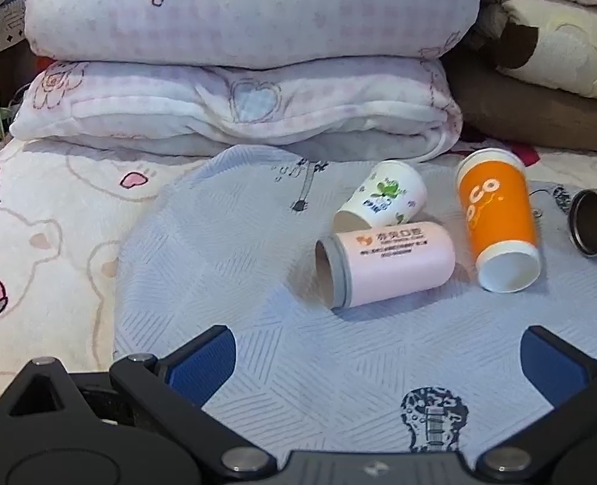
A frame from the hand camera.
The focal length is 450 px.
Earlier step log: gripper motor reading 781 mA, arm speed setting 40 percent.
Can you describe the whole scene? A few cup-like items lie on a pale blue-grey cloth with dark printed designs, on top of bedding with a cartoon pattern. Folded, patterned bedding is stacked at the back. Black gripper fingers with blue pads reach in from the bottom of the view.
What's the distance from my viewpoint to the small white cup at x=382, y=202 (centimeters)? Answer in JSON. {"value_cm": 41.3}
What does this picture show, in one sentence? A gripper's view of several cups lying on a pale cloth, with folded bedding behind them.
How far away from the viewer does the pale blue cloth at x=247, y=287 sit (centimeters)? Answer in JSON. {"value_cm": 39.6}
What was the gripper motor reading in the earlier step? The gripper motor reading was 781 mA.
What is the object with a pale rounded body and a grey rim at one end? It is a pink cup or tumbler lying on its side.
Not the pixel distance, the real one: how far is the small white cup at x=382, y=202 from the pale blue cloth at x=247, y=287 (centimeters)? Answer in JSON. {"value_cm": 14.8}
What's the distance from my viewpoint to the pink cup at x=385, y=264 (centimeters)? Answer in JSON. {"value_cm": 35.1}
